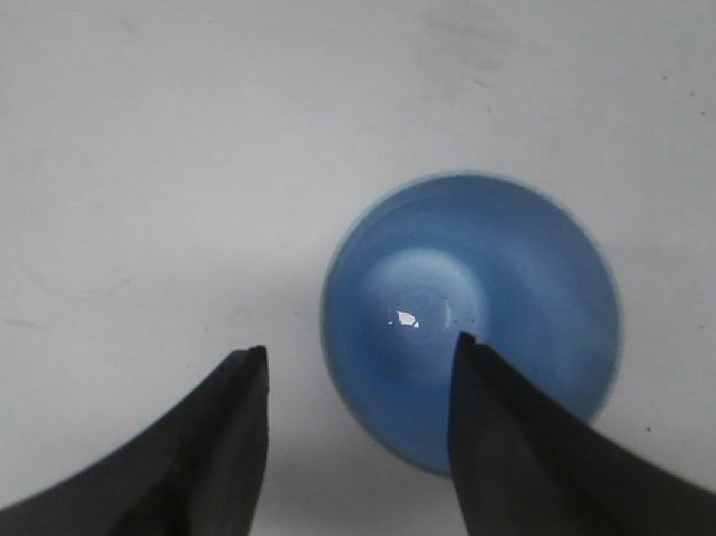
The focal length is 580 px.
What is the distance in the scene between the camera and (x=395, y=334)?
225 mm

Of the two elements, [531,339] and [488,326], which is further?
[488,326]

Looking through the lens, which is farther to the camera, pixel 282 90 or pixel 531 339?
pixel 282 90

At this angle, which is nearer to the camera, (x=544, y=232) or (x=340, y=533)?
(x=544, y=232)

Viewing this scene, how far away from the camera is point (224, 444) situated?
9.2 centimetres

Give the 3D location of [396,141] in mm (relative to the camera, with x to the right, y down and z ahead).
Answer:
(15, -51, 232)

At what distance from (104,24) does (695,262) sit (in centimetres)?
25.0

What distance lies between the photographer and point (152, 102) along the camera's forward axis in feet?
0.74

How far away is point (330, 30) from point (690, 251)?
16.9 centimetres

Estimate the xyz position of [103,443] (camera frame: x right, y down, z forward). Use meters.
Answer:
(-0.092, 0.064, 0.216)

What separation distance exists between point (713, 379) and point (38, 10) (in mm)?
299

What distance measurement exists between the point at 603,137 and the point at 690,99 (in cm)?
4.0

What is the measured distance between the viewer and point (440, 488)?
222 millimetres

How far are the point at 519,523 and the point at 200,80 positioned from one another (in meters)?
0.20

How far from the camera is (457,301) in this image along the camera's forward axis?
0.23m

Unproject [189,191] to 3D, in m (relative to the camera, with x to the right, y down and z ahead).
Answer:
(-0.065, -0.029, 0.225)

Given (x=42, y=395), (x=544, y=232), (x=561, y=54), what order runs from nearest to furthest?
(x=544, y=232)
(x=42, y=395)
(x=561, y=54)

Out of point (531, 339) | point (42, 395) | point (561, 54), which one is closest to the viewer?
point (531, 339)

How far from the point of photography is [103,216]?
22.2cm

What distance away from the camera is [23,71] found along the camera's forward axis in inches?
8.79

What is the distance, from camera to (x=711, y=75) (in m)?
0.24

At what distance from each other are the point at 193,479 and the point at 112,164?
176 millimetres

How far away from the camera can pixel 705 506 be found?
0.07m
